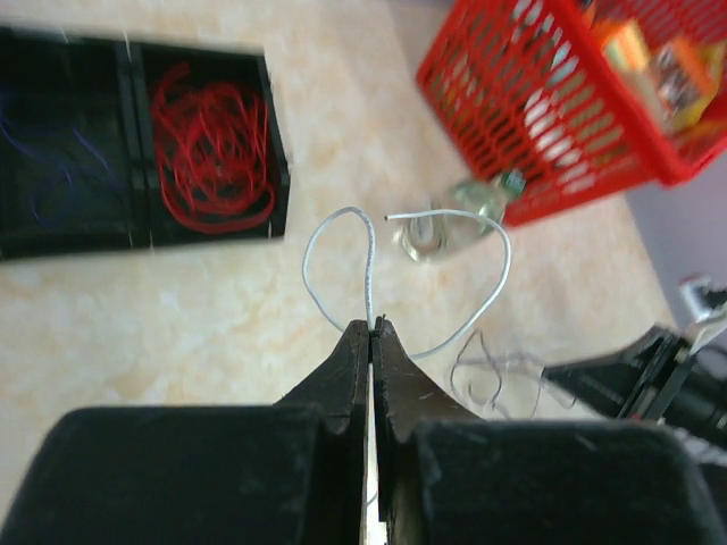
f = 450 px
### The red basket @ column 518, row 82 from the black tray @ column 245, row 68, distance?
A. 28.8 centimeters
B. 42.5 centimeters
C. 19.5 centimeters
A

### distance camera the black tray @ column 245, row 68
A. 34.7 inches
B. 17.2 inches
B

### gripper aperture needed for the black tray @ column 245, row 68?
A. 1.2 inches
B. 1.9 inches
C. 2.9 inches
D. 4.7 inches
D

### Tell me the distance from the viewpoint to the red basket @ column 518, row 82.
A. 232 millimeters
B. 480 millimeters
B

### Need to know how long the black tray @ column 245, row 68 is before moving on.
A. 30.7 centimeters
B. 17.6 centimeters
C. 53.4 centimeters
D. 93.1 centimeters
B

